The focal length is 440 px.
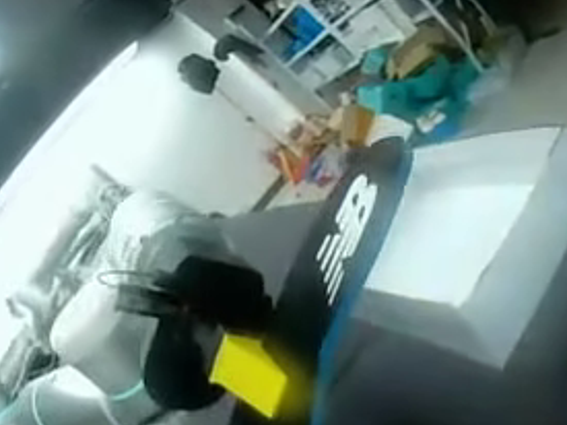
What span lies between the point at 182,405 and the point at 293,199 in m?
4.296

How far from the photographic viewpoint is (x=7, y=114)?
12.759ft

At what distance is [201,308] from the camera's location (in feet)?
0.804

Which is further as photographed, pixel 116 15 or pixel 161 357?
pixel 116 15

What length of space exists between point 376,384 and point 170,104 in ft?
15.355

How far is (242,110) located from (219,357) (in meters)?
5.008

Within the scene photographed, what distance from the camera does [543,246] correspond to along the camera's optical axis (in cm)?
41.5

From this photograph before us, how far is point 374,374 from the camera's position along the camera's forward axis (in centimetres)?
53.9

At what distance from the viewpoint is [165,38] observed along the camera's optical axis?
477.4 centimetres

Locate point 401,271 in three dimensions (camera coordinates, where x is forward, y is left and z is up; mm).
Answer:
(487, -135, -65)

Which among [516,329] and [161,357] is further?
[516,329]

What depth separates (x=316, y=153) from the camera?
15.840 feet

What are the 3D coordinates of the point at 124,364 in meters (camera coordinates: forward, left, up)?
(0.388, 0.158, -0.142)

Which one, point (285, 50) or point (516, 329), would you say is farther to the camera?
point (285, 50)

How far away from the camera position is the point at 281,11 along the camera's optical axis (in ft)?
14.524

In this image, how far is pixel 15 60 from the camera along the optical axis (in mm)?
3649

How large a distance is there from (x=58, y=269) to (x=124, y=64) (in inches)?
149.39
